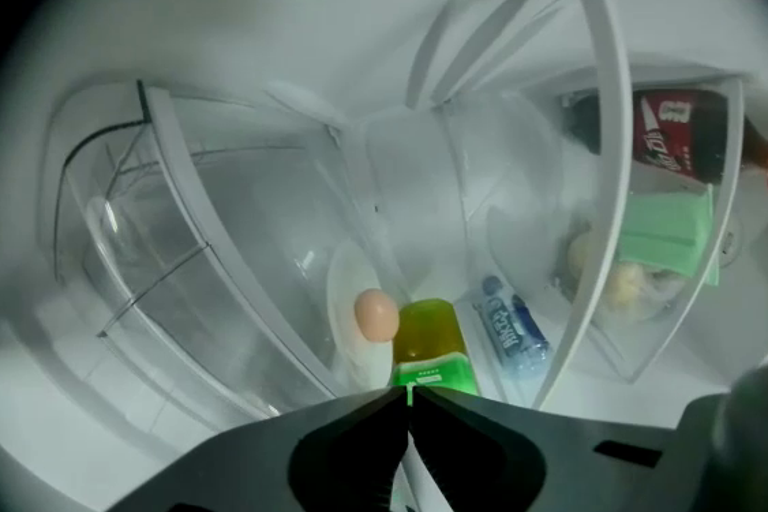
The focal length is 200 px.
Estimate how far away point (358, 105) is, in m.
0.179
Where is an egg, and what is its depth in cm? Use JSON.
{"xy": [377, 314], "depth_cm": 19.4}
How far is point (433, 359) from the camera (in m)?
0.273
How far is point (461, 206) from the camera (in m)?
0.341
